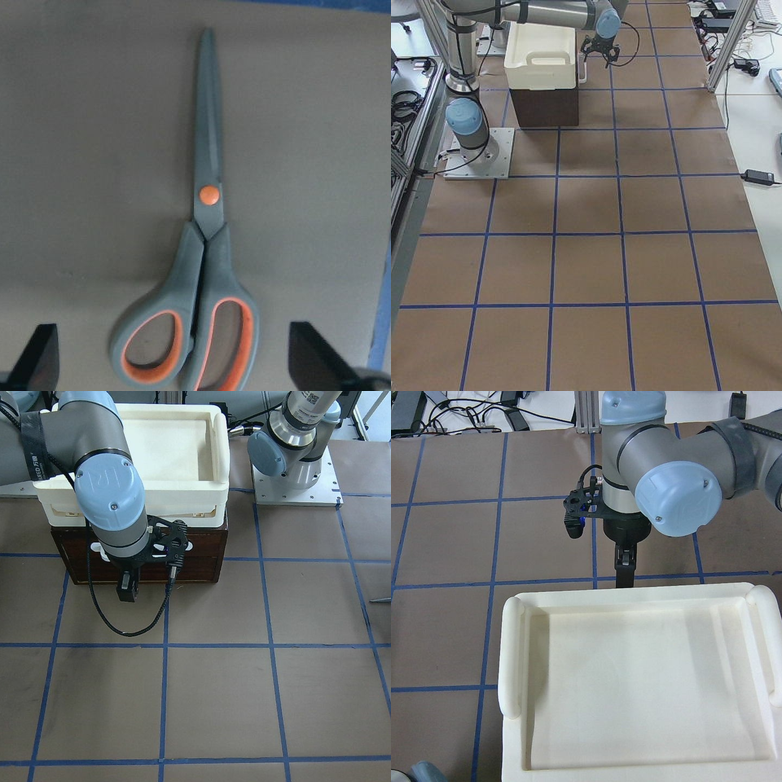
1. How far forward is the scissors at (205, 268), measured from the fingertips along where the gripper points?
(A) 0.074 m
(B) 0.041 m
(B) 0.041 m
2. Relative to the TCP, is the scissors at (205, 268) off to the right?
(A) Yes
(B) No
(A) Yes
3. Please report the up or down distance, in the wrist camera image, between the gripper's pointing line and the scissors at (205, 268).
up by 0.015 m
